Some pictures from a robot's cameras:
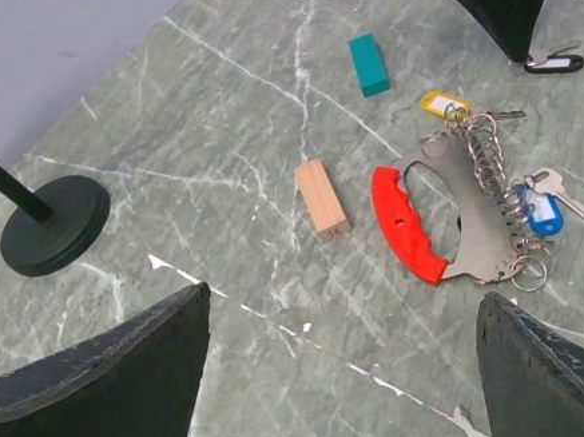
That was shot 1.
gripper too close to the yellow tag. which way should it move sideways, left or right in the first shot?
Left

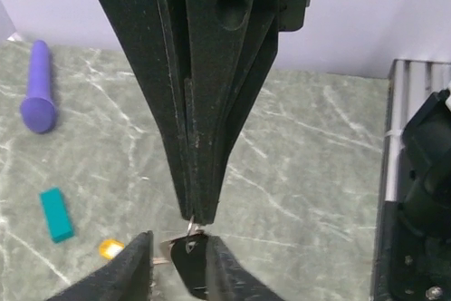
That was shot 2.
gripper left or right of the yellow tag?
Right

